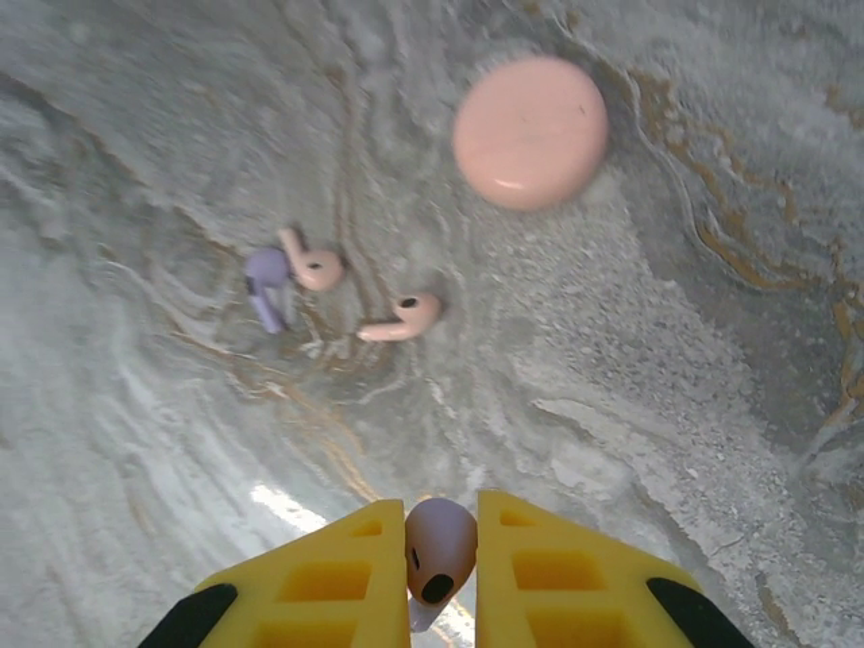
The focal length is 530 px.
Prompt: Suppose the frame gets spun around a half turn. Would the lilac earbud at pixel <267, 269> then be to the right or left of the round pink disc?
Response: right

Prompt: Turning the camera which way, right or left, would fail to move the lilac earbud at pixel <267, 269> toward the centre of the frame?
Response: right

